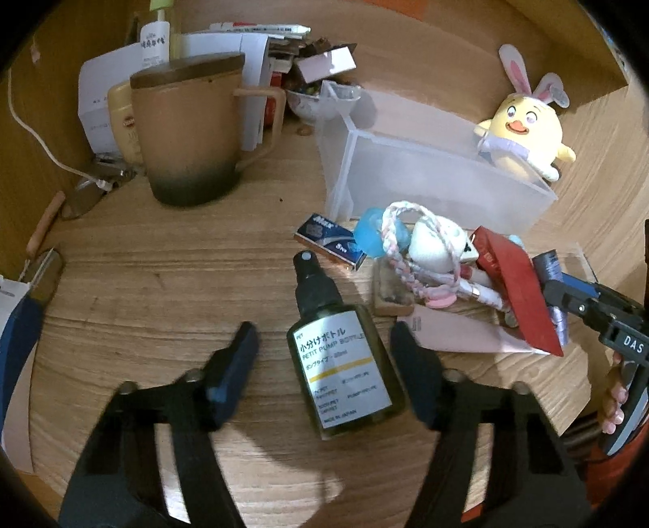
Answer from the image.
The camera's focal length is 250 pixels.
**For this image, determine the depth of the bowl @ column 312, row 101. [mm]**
Roughly 263 millimetres

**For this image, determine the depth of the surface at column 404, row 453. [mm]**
Roughly 98 millimetres

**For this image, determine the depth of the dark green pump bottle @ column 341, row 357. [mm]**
Roughly 89 millimetres

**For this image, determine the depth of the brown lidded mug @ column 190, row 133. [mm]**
Roughly 133 millimetres

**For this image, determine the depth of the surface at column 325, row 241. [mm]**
Roughly 171 millimetres

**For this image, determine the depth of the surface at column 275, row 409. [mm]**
Roughly 107 millimetres

